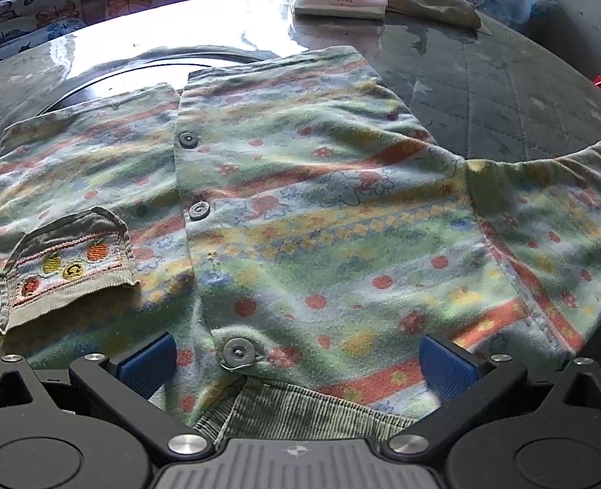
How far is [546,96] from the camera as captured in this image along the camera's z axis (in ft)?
1.12

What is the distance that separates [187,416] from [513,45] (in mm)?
590

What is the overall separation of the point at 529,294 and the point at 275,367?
0.445 feet

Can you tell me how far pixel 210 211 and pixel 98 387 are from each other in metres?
0.14

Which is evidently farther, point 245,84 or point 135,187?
point 245,84

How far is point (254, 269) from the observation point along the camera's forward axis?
17.2 cm

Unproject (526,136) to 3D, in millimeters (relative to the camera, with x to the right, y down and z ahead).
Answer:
(197, -93, 279)

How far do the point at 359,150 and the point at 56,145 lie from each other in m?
0.23

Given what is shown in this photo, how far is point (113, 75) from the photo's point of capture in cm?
32.7

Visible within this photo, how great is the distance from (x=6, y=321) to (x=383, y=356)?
18.2 centimetres

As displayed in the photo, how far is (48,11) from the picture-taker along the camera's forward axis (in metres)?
1.14

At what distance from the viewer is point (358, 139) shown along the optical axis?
0.799ft

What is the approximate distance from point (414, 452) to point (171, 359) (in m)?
0.09

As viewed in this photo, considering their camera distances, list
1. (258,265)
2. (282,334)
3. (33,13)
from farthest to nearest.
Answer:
(33,13), (258,265), (282,334)

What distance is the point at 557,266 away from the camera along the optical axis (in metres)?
0.19

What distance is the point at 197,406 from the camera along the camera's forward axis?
134mm

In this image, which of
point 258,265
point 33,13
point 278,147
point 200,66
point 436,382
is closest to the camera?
point 436,382

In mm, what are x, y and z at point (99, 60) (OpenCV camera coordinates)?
(-230, -209, 352)

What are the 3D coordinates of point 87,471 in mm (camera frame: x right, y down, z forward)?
(-35, 38, 47)

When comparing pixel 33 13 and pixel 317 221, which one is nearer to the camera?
pixel 317 221

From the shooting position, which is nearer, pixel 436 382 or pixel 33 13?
pixel 436 382

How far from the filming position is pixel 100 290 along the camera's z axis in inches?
6.40

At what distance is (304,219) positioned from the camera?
0.20 meters
